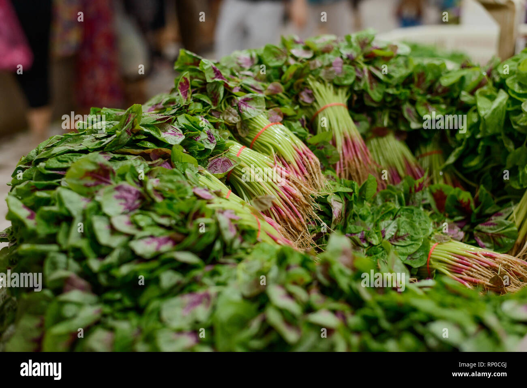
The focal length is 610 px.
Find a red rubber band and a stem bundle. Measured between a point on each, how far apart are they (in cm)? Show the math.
Red rubber band: at (328, 106), depth ≈ 75.9 cm
Stem bundle: at (342, 133), depth ≈ 75.5 cm
Difference across the image ≈ 3.8 cm
Depth difference = 75.9 − 75.5 = 0.4 cm
Straight-line distance = √(difference across the image² + depth difference²) = √(3.8² + 0.4²) = 3.8 cm
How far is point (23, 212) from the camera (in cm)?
55.0
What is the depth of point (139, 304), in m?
0.52
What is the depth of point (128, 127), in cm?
61.3
